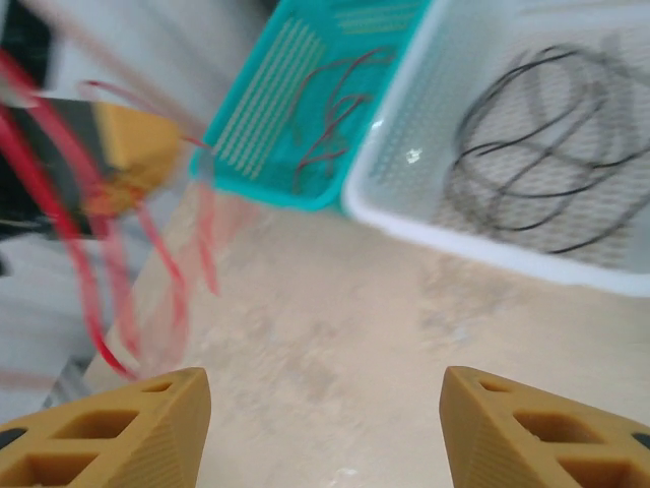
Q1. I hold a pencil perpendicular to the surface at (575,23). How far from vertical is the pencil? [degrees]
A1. about 45°

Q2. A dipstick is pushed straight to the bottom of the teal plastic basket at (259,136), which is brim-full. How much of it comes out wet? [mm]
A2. about 102 mm

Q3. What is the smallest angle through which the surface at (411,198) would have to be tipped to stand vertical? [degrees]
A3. about 15°

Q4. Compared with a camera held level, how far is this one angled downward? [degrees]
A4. about 51°

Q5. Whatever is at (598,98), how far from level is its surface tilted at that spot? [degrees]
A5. about 1°

